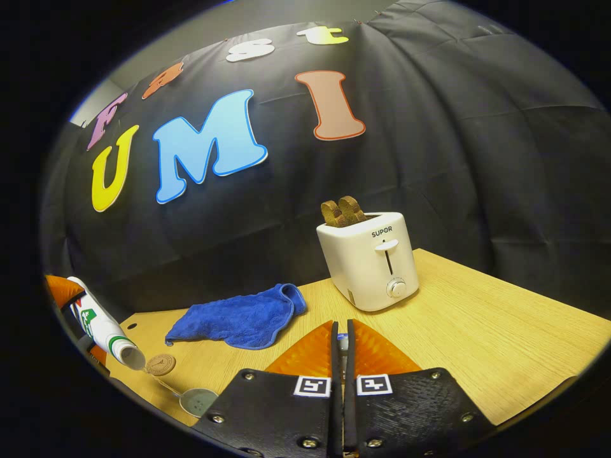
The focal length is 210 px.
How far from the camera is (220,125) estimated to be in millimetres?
484

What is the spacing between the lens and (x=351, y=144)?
0.532 metres

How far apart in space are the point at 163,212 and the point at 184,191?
0.099 meters

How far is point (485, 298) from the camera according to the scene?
0.198 metres

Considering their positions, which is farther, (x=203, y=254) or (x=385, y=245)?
(x=203, y=254)

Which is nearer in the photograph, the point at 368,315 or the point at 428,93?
the point at 368,315

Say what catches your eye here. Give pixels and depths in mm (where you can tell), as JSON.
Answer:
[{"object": "blue cloth", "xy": [240, 317], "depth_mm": 372}, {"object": "teapot lid", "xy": [342, 344]}, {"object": "coaster", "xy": [160, 364]}, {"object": "tilted bottle", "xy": [101, 323]}, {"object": "table", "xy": [488, 343], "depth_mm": 120}, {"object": "white toaster", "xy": [370, 261], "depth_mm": 280}]

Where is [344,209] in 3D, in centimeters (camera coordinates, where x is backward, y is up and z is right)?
(-38.5, 4.3, 7.5)

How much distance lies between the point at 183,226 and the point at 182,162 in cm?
20.6

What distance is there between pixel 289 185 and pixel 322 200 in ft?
0.324

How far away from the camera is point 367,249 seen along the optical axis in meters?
0.278

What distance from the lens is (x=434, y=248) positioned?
511 millimetres

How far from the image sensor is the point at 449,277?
1.018ft

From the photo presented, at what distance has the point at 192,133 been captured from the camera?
47.6 cm

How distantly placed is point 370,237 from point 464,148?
1.470 feet

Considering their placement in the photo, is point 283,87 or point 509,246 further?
point 283,87

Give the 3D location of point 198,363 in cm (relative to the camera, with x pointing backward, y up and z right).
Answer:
(-25.0, -26.7, -20.9)

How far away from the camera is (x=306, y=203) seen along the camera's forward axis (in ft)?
1.739
